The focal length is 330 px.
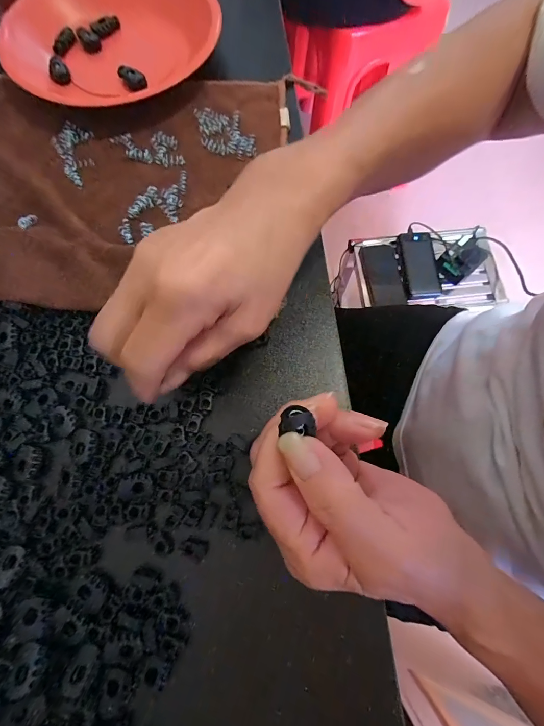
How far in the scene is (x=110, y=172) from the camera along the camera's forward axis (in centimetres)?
28.1

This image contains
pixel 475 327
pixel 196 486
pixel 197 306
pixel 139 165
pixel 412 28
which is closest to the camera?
pixel 197 306

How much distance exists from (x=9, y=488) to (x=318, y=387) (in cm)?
20.7

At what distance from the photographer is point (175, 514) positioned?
0.679 ft

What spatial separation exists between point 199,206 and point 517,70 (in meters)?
0.229

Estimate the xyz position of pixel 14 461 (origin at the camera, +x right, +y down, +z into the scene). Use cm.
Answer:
(-16.4, 6.3, 21.3)

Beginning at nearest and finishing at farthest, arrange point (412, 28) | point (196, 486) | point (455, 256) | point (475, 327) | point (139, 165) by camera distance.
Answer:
point (196, 486), point (139, 165), point (475, 327), point (455, 256), point (412, 28)

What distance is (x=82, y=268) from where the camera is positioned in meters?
0.242

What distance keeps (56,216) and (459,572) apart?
34.9 centimetres

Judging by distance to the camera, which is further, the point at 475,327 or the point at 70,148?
the point at 475,327

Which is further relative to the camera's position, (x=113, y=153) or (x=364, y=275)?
(x=364, y=275)

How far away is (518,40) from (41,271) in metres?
0.350

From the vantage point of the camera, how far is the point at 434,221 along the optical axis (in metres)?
1.099

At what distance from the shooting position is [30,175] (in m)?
0.282

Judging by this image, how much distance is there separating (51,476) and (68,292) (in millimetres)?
123

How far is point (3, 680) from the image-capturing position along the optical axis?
169 mm

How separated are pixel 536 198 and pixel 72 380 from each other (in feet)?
4.139

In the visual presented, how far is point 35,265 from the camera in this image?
245 mm

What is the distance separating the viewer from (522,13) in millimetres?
212

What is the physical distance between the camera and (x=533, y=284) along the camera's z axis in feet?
3.688

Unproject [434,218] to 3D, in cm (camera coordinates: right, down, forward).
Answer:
(53.2, -47.2, 109.5)

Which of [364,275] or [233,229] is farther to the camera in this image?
[364,275]

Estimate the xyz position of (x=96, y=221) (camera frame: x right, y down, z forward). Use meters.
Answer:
(-0.139, -0.112, 0.265)
